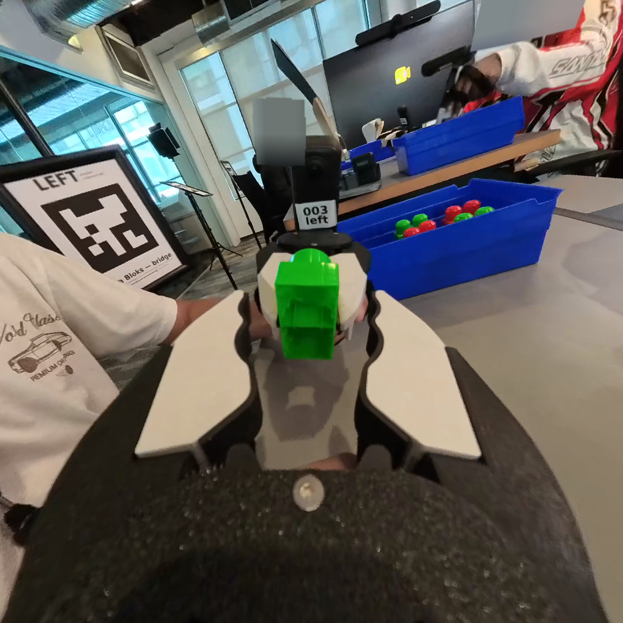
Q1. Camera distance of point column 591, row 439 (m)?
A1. 0.19 m

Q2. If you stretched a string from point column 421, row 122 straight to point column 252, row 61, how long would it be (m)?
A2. 2.88 m

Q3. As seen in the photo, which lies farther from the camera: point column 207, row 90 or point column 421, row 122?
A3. point column 207, row 90

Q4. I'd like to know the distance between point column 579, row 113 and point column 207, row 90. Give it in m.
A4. 5.18 m

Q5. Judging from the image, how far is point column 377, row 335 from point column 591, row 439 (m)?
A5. 0.22 m

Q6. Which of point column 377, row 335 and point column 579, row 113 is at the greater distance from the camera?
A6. point column 579, row 113

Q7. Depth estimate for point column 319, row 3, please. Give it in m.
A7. 3.68 m

